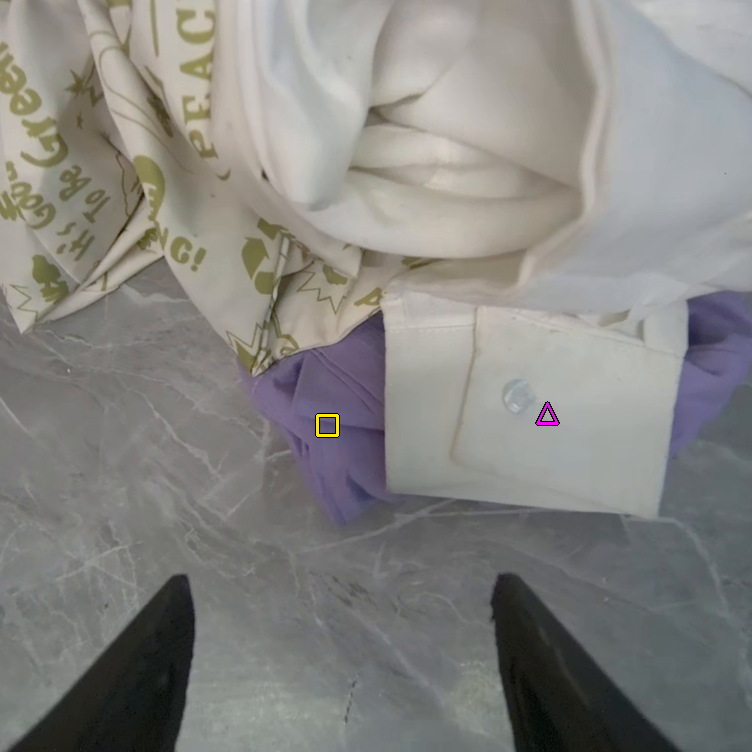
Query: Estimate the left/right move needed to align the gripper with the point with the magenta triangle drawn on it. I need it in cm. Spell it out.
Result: Seven centimetres right.
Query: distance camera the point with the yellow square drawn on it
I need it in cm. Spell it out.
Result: Seventeen centimetres.
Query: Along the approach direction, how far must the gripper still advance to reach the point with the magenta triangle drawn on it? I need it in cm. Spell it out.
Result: Seven centimetres.
